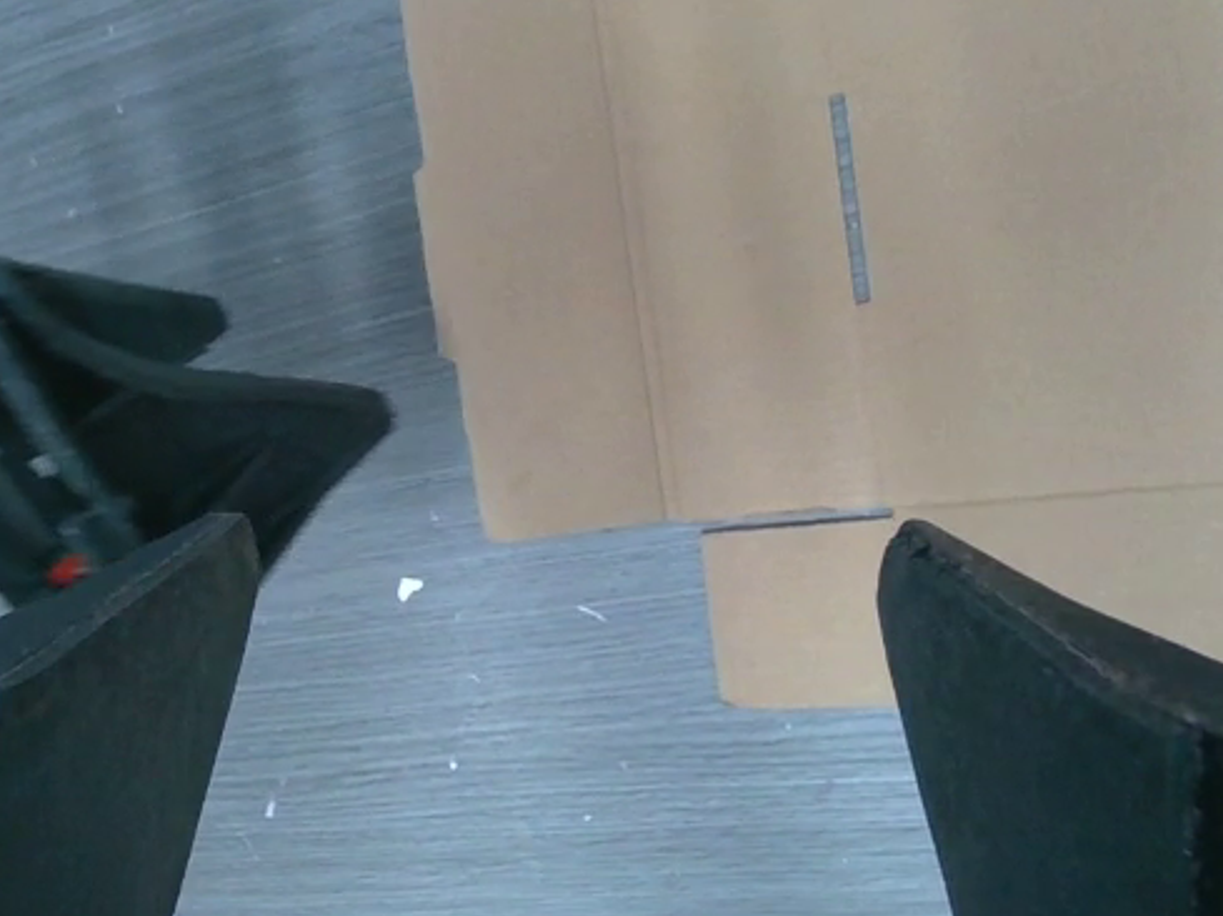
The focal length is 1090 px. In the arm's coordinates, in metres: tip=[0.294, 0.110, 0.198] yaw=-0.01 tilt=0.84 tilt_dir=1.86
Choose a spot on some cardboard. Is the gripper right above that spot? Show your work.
Cardboard: pixel (1171, 71)
Going straight down, the gripper lands at: (764, 424)
Error right in the picture ≈ 0.106 m
Error up in the picture ≈ 0.096 m
Picture right, in the arm's axes = (cos(yaw), sin(yaw)) = (cos(-0.01), sin(-0.01)) = (1.000, -0.010)
Picture up, in the arm's axes = (-sin(yaw), cos(yaw)) = (0.010, 1.000)
Move = error right × picture right + error up × picture up = 0.106 × (1.000, -0.010) + 0.096 × (0.010, 1.000) = (0.107, 0.095) m
Goal = tip + move = (0.294, 0.110) + (0.107, 0.095) = (0.401, 0.205) m
Distance to move = √(0.107² + 0.095²) = 0.143 m
Lined up (within 0.02 m)? 0.143 ≥ 0.02, so no
